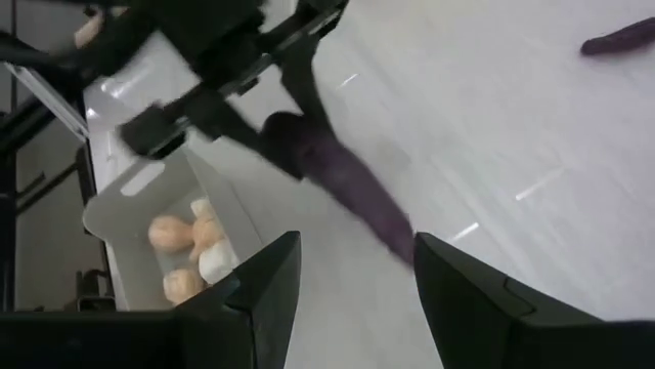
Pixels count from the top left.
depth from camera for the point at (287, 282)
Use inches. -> 3.3 inches
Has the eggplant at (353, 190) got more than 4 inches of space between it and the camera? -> Yes
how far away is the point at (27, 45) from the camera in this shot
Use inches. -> 20.7 inches
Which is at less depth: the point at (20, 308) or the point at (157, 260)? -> The point at (157, 260)
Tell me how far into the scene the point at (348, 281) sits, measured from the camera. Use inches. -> 12.3 inches
